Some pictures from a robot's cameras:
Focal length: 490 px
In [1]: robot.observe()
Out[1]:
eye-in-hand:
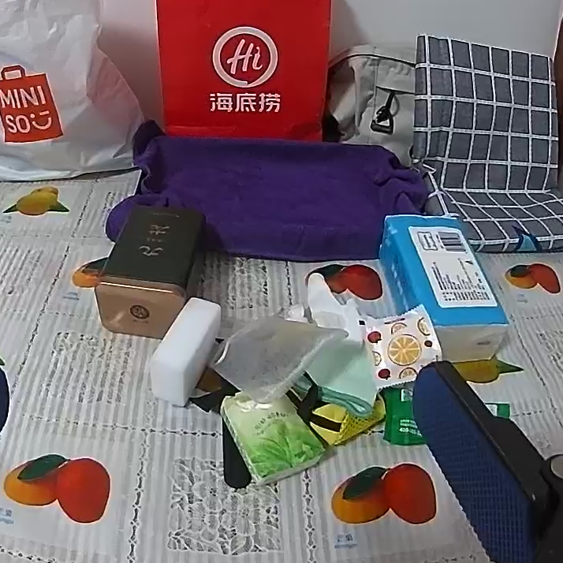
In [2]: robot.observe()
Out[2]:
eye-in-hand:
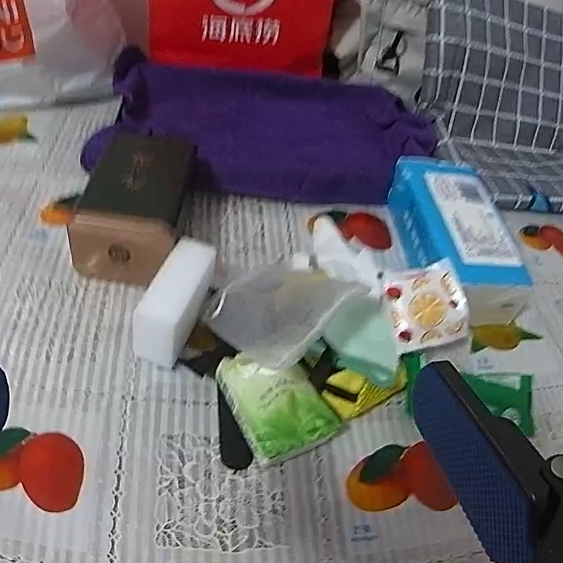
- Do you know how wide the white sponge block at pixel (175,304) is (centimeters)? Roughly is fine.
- About 4 cm.
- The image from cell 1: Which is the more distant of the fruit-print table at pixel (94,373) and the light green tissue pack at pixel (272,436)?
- The fruit-print table is more distant.
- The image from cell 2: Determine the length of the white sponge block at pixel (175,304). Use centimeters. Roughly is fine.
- Roughly 9 cm at its longest.
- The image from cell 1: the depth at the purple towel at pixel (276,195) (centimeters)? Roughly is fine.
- The purple towel at pixel (276,195) sits about 62 cm away.
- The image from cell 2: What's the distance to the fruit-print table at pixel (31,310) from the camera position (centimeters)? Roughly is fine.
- 35 cm, roughly.
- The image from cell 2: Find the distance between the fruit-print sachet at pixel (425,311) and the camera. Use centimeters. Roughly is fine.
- Estimated at 32 cm.
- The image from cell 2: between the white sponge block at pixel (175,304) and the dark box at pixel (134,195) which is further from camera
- Farther: the dark box
